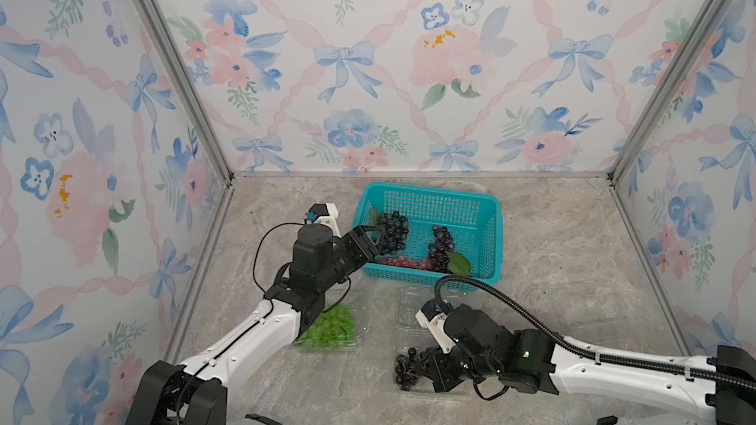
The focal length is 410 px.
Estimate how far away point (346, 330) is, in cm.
87.0
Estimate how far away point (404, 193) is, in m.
1.072
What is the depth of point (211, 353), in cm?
48.6
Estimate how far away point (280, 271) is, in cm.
67.2
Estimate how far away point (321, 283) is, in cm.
68.2
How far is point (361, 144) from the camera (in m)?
1.183
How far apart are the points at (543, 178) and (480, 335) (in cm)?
76.8
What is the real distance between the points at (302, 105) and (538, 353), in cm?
83.1
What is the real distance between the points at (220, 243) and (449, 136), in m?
0.691
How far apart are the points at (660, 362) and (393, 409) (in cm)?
51.6
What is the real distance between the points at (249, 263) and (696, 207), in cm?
108.0
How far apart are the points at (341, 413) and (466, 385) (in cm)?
26.2
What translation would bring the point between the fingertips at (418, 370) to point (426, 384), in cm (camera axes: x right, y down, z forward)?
1.9, 6.0, 7.8
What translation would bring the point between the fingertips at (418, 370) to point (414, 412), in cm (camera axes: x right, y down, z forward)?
-0.7, 10.1, 4.3
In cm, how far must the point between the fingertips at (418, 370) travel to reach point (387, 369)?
11.7
